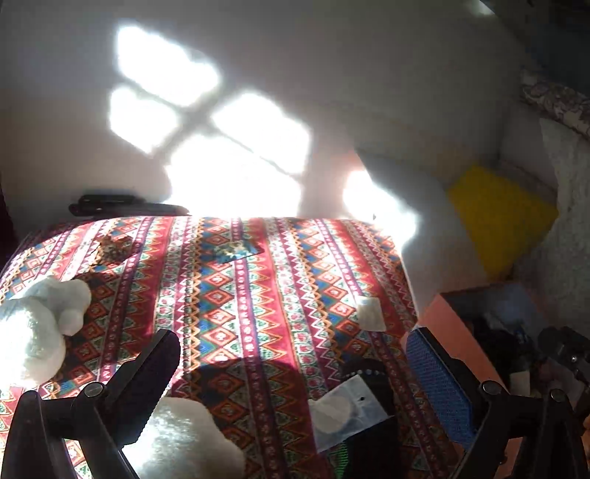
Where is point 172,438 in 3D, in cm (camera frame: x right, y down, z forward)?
(-10.9, 17.0, 18.5)

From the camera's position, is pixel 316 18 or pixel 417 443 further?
pixel 316 18

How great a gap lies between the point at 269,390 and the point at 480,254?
625 millimetres

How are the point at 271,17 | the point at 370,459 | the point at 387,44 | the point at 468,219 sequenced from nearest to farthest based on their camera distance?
the point at 370,459, the point at 271,17, the point at 387,44, the point at 468,219

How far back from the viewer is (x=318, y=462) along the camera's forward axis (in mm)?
238

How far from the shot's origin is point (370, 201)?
731mm

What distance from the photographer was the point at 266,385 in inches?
12.16

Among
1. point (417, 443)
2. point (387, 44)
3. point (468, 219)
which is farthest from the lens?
point (468, 219)

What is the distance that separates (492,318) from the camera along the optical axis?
18.46 inches

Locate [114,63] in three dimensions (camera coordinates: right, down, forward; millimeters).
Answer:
(-391, -401, 400)

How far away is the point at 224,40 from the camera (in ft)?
1.470

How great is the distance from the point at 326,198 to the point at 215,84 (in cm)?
42.2

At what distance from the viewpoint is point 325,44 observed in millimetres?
498

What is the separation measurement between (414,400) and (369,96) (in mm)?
659

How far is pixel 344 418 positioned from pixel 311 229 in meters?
0.419

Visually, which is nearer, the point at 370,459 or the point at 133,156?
the point at 370,459

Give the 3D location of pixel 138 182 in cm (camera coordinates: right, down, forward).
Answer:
(-39.1, -16.3, 59.8)

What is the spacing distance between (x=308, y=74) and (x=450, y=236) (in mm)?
507

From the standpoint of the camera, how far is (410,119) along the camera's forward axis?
66.2 cm

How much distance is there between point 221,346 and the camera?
34.0 cm

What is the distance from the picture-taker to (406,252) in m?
0.518

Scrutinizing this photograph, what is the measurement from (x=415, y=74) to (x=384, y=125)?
17.8 cm

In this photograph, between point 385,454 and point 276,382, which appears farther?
point 276,382
